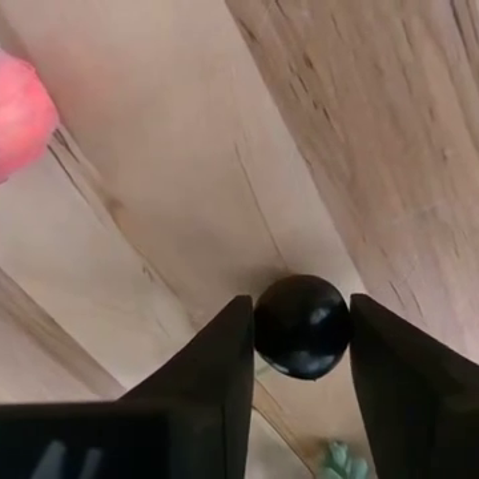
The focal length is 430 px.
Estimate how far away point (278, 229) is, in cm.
11.2
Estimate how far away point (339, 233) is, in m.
0.113
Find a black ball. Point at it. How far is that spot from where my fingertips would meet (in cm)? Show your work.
Where the fingertips would meet: pixel (306, 314), depth ≈ 10.9 cm
Black ball: pixel (302, 318), depth ≈ 10.0 cm
Ahead = object depth - fingertip depth = 10.0 - 10.9 = -0.9 cm
Right of the fingertips ≈ -0.2 cm
Down from the fingertips ≈ -0.1 cm
Total distance = √(ahead² + right² + down²) = √((-0.9)² + (-0.2)² + (-0.1)²) = 0.9 cm
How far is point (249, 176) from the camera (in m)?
0.104
